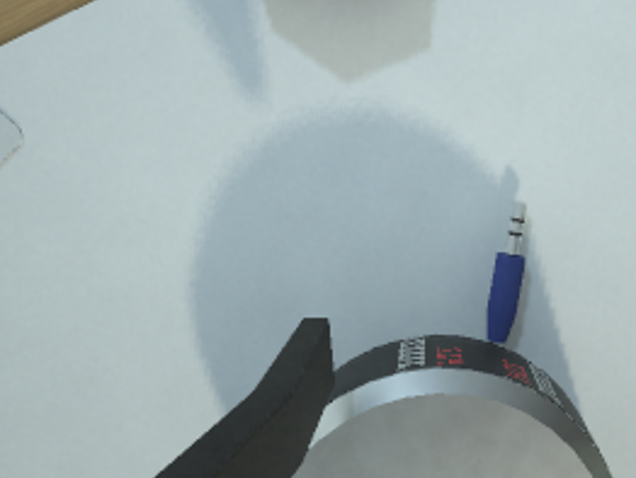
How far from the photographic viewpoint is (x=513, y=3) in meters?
0.18

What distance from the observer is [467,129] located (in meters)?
0.18

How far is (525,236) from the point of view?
18.5 cm

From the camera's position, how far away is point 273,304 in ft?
0.65

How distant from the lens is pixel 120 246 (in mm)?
200
